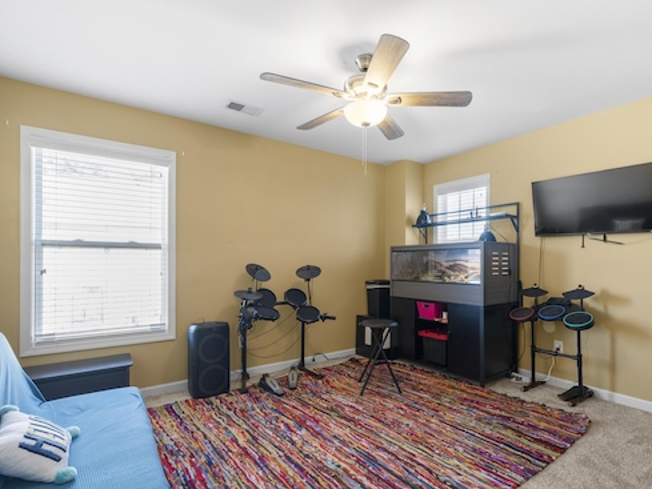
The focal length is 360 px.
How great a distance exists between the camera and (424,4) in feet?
6.03

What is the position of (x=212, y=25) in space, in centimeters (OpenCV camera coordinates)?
(-64, -127, 215)

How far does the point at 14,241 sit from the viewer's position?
294cm

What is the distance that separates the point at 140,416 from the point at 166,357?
1416 mm

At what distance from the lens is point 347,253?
4.61 metres

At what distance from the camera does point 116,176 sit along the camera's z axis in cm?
332

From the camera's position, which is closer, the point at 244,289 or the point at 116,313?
the point at 116,313

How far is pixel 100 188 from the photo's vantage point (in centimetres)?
327

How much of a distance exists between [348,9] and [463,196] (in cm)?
290

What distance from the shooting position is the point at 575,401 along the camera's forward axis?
9.20 feet

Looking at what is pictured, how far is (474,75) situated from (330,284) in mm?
2803

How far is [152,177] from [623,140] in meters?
4.18

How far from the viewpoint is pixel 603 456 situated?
2.05m

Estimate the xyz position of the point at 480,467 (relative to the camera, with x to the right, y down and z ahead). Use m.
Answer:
(0.93, 1.33, 2.03)

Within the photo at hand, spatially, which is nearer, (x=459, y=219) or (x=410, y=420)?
(x=410, y=420)

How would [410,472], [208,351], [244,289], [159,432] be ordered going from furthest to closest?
[244,289] > [208,351] > [159,432] > [410,472]

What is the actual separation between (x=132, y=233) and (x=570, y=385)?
427 centimetres

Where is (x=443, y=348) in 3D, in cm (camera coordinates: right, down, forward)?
(127, 111, 366)

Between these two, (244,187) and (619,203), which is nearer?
(619,203)

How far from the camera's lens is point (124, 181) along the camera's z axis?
3.35 metres

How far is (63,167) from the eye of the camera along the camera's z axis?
3.14 meters

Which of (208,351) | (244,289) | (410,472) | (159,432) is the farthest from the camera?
(244,289)

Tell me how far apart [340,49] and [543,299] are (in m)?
3.00
